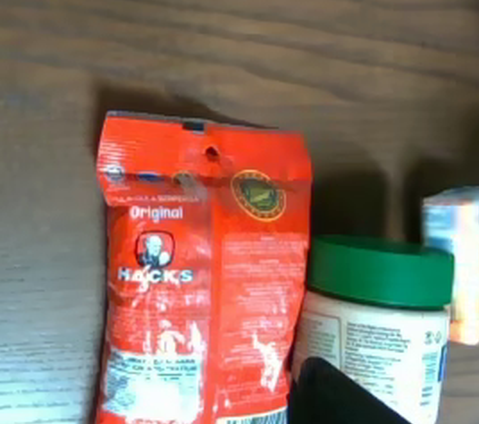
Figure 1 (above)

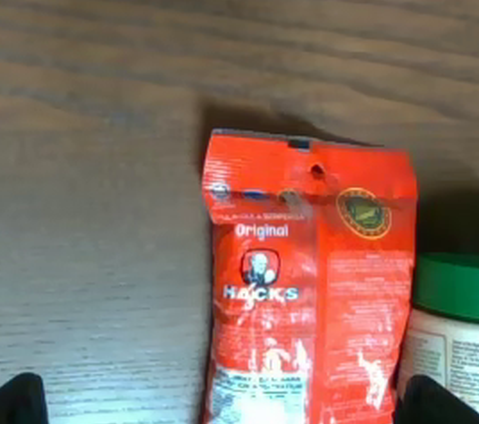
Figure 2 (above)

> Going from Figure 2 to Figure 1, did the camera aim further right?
yes
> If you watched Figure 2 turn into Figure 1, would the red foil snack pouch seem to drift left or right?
left
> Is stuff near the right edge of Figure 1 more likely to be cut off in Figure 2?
yes
